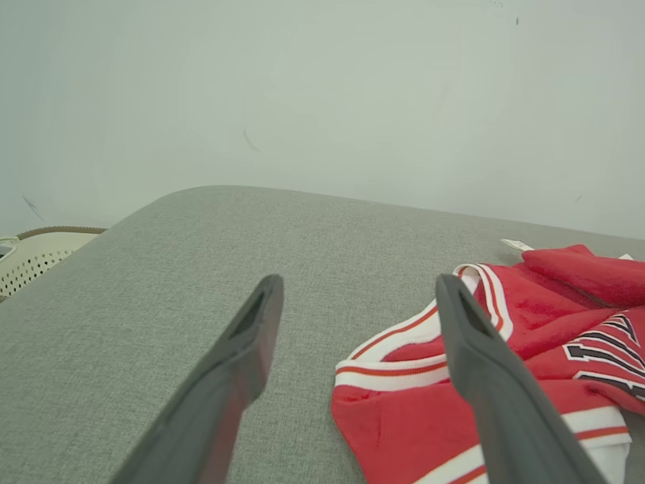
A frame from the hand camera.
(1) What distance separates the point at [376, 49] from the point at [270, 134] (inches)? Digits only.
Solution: 8.1
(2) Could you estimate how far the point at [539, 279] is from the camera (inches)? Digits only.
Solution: 11.3
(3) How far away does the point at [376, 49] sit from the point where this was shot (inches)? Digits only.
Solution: 21.9
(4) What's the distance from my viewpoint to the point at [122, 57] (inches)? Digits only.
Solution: 24.2
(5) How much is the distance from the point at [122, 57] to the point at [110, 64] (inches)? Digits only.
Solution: 1.0
